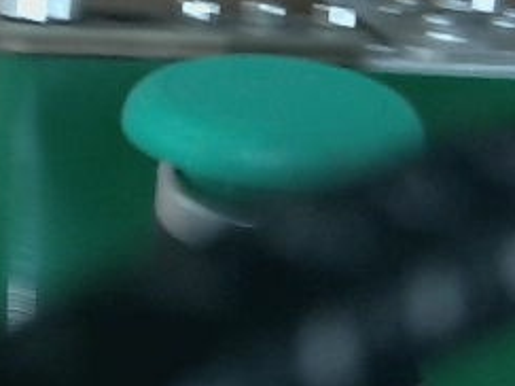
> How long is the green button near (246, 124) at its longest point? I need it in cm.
~4.2 cm
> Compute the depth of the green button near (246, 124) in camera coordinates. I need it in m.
~0.136 m
